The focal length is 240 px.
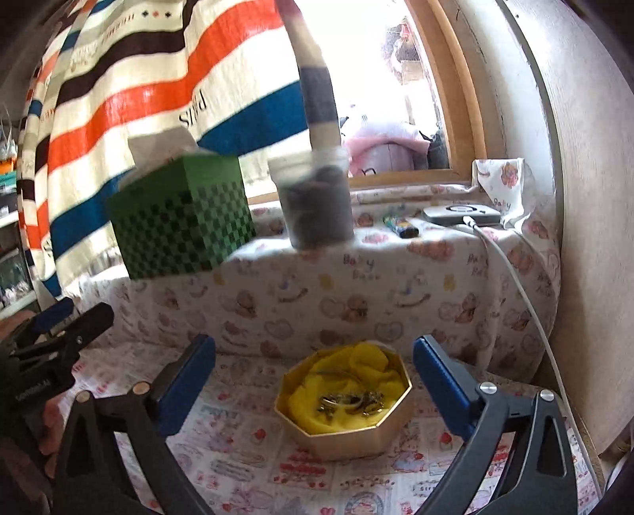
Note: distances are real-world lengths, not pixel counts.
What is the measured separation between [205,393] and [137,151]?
359 mm

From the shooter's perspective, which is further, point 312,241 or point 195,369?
point 312,241

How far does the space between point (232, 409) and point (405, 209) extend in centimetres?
33.5

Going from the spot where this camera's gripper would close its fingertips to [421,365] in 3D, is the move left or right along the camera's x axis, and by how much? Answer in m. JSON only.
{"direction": "right", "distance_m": 0.047}

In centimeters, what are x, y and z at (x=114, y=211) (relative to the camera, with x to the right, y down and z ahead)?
(-28.4, -7.9, 24.9)

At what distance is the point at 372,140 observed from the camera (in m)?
0.37

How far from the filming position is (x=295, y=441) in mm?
183

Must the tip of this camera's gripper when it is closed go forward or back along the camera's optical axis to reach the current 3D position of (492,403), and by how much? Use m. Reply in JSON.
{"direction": "back", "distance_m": 0.078}

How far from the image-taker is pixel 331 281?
252 mm

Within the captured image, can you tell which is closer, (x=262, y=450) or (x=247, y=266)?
(x=262, y=450)

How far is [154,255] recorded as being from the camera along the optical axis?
0.864 ft

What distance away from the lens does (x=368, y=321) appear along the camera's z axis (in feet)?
0.88

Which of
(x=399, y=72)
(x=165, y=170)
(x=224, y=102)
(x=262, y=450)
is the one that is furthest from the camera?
(x=399, y=72)

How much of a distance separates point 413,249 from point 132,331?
51.5 centimetres

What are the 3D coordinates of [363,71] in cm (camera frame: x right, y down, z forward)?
(8.9, -36.2, 33.4)

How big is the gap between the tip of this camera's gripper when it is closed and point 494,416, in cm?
9.8

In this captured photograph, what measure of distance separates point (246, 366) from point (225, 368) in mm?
32

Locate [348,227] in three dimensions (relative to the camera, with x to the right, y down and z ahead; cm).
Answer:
(3.7, -4.5, 27.1)

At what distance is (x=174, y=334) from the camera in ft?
1.12

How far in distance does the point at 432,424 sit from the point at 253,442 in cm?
17.0

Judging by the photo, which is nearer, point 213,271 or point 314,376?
point 314,376

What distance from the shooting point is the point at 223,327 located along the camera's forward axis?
313 millimetres

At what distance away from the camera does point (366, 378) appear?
0.22 meters

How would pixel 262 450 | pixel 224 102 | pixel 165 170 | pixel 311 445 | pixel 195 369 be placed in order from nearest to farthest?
pixel 195 369
pixel 311 445
pixel 262 450
pixel 165 170
pixel 224 102

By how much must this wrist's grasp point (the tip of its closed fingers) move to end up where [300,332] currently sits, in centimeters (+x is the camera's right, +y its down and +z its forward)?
(-2.0, 4.3, 15.9)

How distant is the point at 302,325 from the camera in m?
0.28

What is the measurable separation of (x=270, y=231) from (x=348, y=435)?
0.30 metres
